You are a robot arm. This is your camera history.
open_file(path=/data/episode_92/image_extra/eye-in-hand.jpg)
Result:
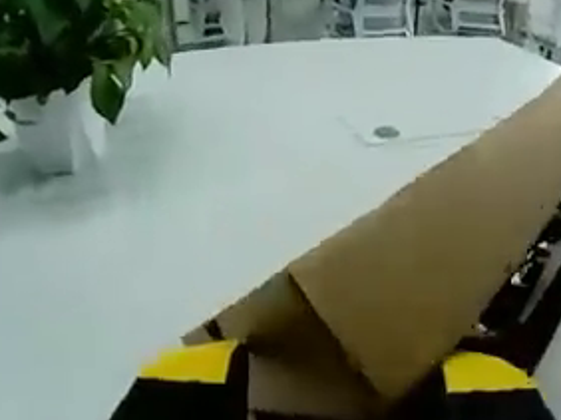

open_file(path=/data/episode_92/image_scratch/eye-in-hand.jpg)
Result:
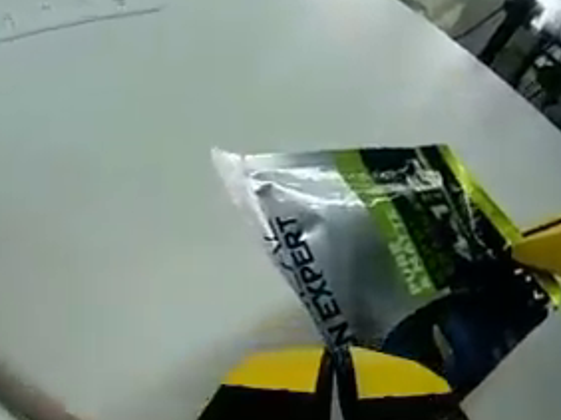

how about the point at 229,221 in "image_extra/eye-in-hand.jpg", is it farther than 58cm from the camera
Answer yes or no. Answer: No
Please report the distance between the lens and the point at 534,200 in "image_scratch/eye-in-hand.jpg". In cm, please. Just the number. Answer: 38.3
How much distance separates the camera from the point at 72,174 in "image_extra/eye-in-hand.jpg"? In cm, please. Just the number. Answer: 54.5
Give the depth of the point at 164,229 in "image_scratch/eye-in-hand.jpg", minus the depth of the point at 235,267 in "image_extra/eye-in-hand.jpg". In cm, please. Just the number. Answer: -15.2
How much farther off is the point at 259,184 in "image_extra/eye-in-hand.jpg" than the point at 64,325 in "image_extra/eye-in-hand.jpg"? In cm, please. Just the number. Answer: 17.2
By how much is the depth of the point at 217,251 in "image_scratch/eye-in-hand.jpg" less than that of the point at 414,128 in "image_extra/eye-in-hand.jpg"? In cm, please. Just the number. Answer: 36.9
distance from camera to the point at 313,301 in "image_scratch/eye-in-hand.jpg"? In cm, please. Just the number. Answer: 13.4
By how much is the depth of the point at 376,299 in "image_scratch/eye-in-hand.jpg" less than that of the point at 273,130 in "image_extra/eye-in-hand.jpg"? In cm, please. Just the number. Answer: 47.9
